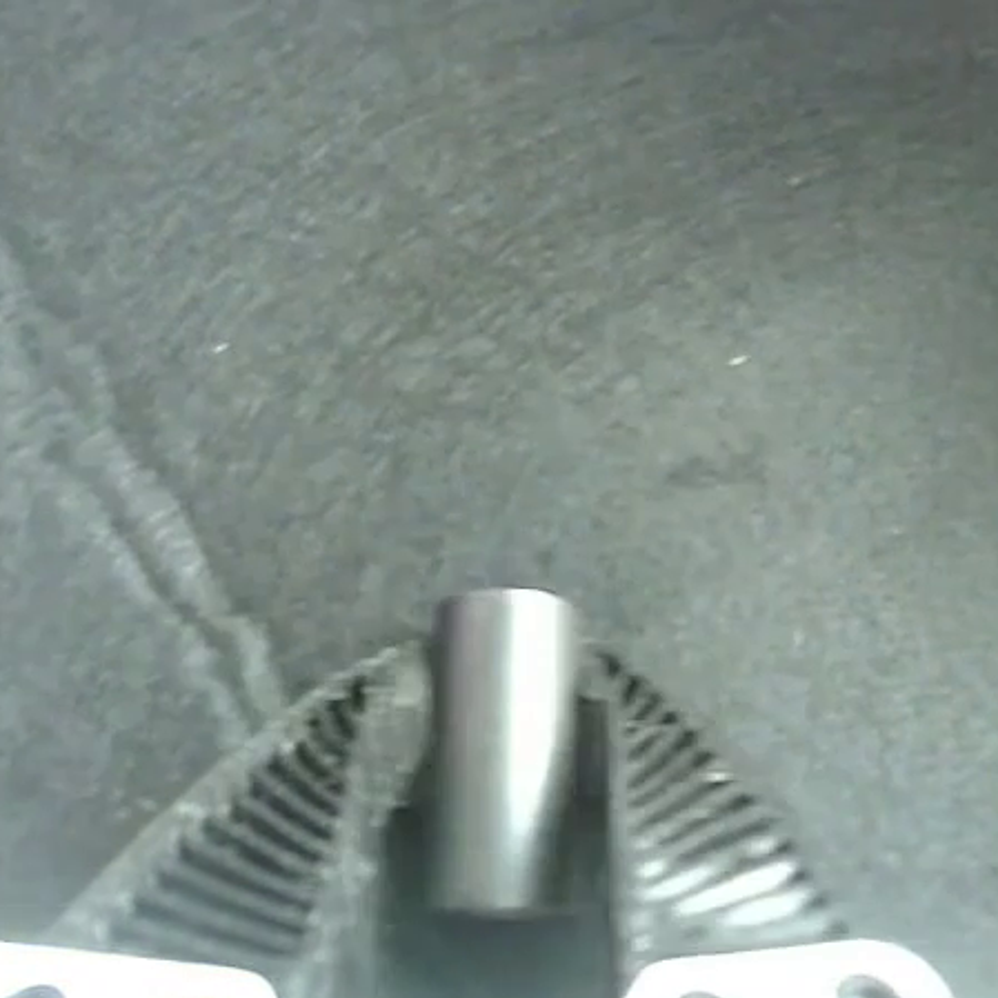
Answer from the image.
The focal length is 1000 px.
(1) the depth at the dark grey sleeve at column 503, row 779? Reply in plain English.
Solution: 0.105 m from the camera.
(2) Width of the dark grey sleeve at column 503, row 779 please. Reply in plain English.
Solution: It's about 0.015 m across.
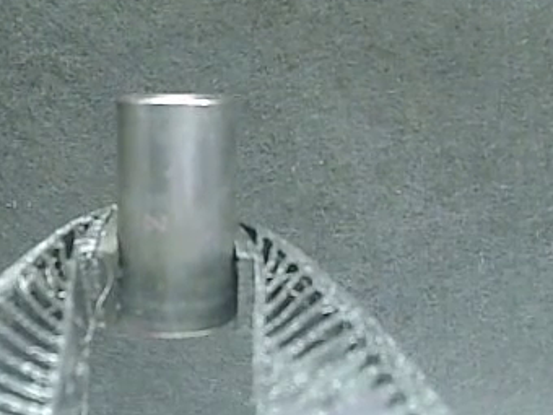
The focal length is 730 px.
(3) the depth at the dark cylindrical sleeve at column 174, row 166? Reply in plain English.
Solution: 0.112 m from the camera.
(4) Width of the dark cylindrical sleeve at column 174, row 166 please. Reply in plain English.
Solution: It's about 0.018 m across.
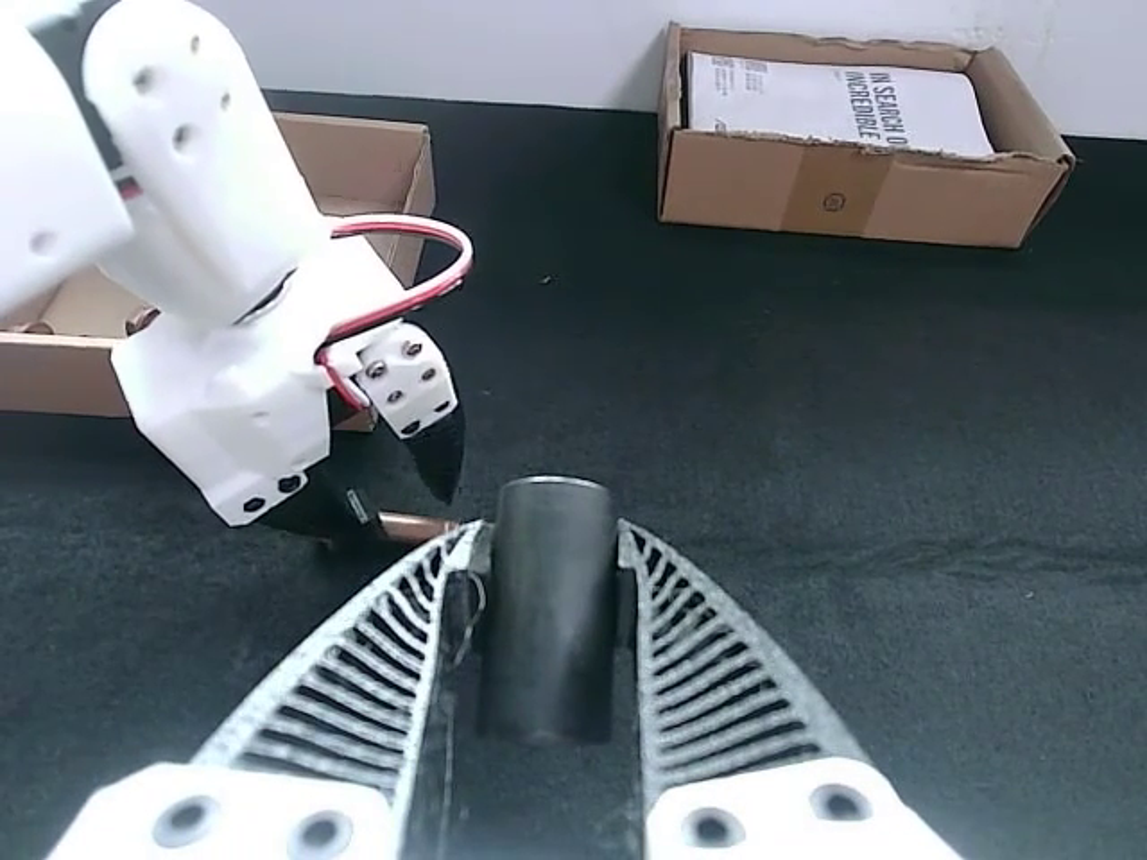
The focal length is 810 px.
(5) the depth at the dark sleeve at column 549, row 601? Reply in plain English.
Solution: 0.121 m from the camera.
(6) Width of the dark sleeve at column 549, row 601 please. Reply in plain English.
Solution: It's about 0.020 m across.
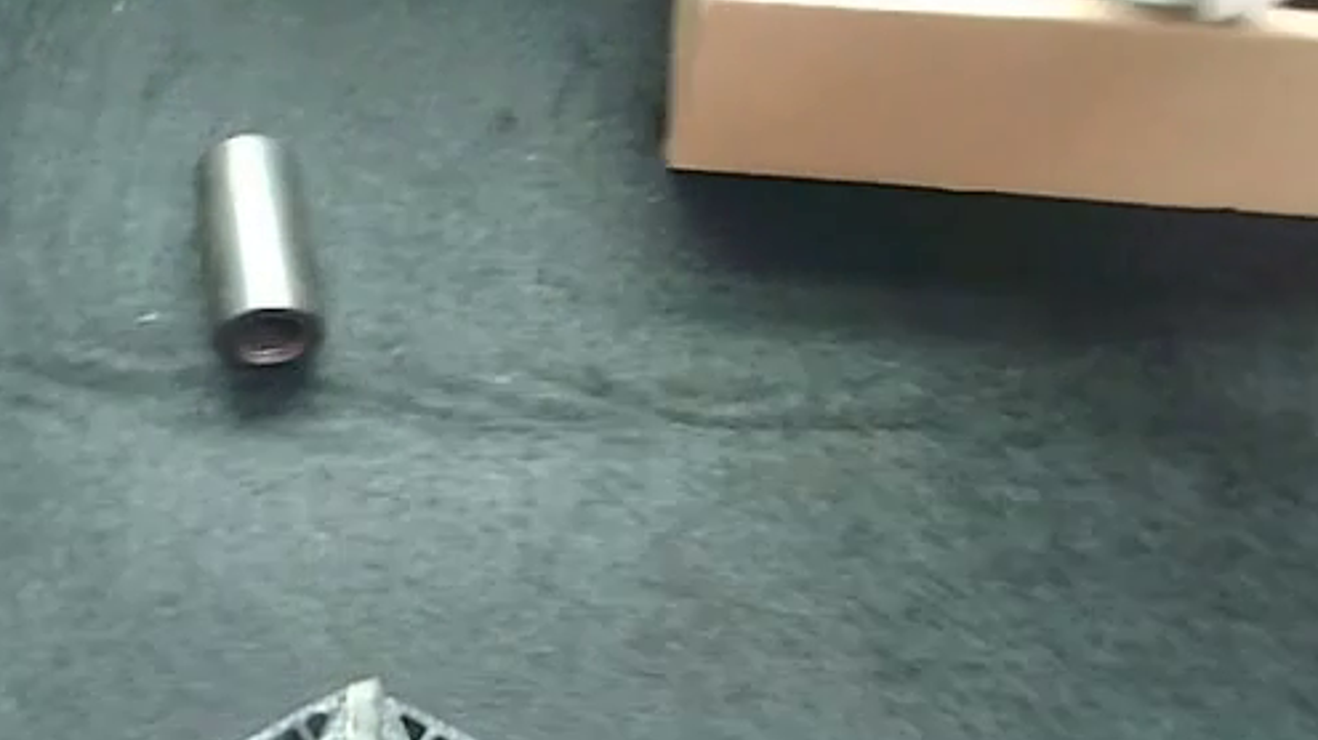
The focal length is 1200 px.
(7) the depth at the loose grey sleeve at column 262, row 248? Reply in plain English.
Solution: 0.181 m from the camera.
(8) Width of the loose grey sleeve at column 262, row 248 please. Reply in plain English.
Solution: It's about 0.016 m across.
